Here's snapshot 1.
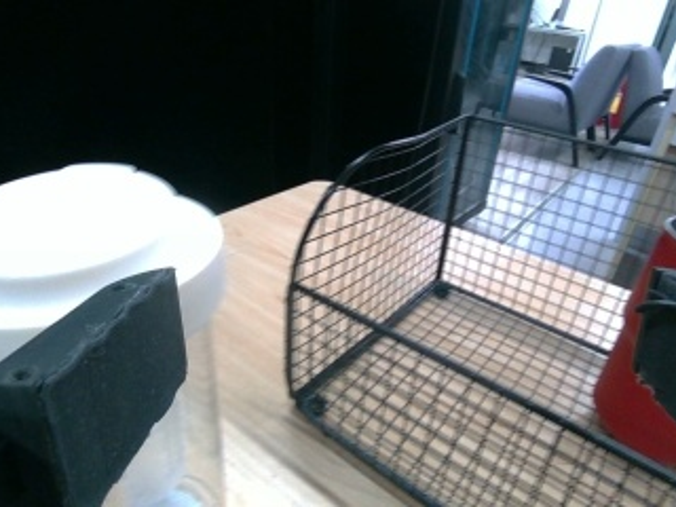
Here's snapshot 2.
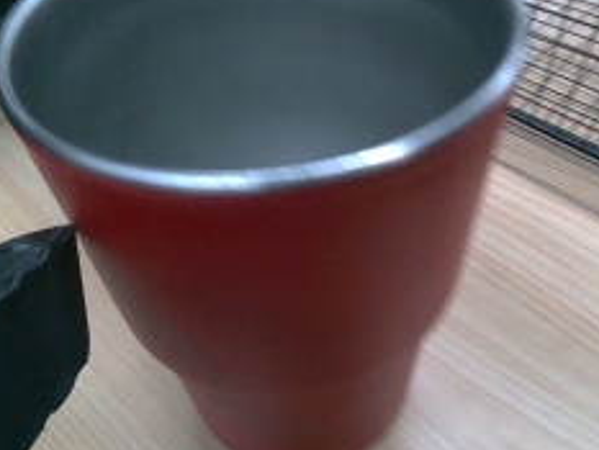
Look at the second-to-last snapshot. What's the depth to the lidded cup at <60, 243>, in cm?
12.1 cm
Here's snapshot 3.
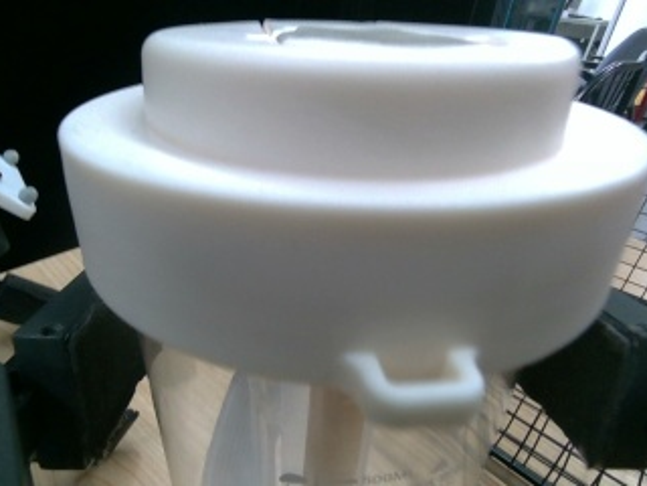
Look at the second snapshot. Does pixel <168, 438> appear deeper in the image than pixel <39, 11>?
Yes
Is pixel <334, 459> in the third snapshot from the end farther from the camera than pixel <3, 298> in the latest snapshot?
Yes
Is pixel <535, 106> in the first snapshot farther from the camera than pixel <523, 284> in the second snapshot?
Yes
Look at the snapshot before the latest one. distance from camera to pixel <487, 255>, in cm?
24.1 cm
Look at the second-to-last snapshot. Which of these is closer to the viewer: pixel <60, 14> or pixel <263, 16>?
Pixel <60, 14>
